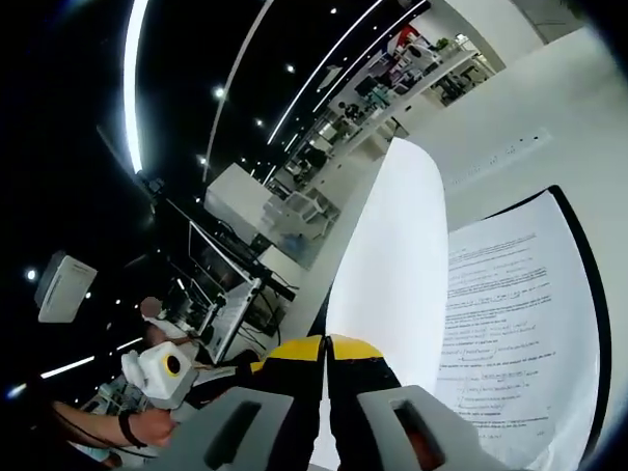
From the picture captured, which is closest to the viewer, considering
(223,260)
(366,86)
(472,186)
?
(472,186)

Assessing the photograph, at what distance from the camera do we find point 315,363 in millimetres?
76

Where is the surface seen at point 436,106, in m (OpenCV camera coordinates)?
(1.306, -1.416, 1.799)

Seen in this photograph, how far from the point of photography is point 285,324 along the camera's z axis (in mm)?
582

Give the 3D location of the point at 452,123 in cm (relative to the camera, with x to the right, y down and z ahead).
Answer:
(43.8, -36.4, 53.5)

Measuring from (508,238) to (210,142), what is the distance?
4.190 m

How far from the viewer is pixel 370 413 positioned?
46mm

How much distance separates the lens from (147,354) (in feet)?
0.564

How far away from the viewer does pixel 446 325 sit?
18.7cm

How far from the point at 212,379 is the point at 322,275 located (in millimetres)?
437

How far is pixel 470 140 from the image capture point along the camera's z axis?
15.18 inches

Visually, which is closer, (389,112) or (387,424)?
(387,424)

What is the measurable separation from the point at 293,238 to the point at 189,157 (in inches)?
100.84

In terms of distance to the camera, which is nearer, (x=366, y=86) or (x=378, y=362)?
(x=378, y=362)

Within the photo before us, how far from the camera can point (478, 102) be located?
18.02 inches

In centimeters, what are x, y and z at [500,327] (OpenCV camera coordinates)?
(16.8, 8.1, 13.0)

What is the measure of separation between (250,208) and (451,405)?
15.112 feet

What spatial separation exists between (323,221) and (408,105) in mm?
2152

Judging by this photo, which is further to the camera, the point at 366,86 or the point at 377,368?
the point at 366,86

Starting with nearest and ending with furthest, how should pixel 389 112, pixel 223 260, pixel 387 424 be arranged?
pixel 387 424
pixel 223 260
pixel 389 112

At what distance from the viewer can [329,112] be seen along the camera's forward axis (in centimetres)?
489.3

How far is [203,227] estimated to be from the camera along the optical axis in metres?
0.543

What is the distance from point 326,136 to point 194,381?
17.565ft
